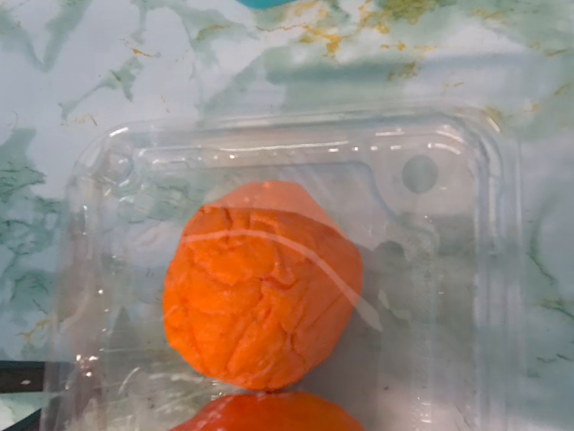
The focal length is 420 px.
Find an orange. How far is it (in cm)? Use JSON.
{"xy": [263, 276], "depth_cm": 12.8}
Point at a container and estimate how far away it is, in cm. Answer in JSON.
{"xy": [413, 177], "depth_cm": 17.4}
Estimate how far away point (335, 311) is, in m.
0.14
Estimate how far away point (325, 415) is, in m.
0.14
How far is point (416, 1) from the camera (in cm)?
18.1
